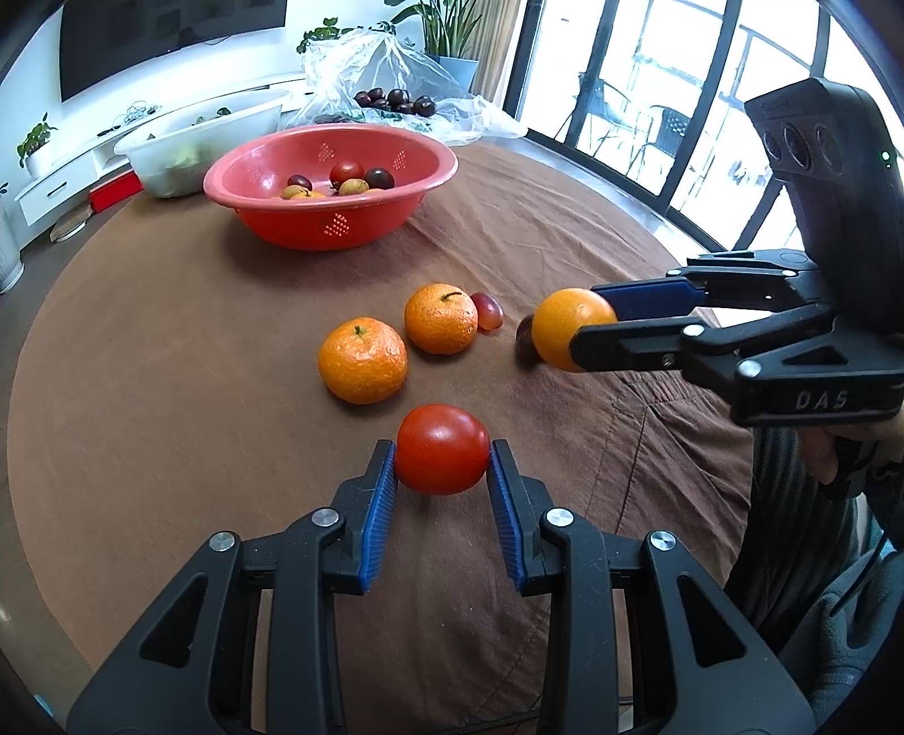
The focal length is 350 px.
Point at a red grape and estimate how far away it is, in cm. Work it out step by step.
Location: (487, 307)
Edge pixels: (483, 292), (493, 330)
Size in the image = √((493 - 483)² + (330 - 292)²) = 39 px
Physical size ≈ 2.3 cm
Distance from the camera = focal length × physical size / size in the image = 350 × 2.3 / 39 = 20.6 cm
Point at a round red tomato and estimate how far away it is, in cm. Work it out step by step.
Location: (440, 445)
Edge pixels: (397, 445), (489, 455)
Size in the image = √((489 - 397)² + (455 - 445)²) = 93 px
Physical size ≈ 3.0 cm
Distance from the camera = focal length × physical size / size in the image = 350 × 3.0 / 93 = 11.3 cm
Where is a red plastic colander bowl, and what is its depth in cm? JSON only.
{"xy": [252, 174], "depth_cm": 23.7}
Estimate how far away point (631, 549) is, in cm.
6.7
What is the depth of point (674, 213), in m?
1.66
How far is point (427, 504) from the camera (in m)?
0.14
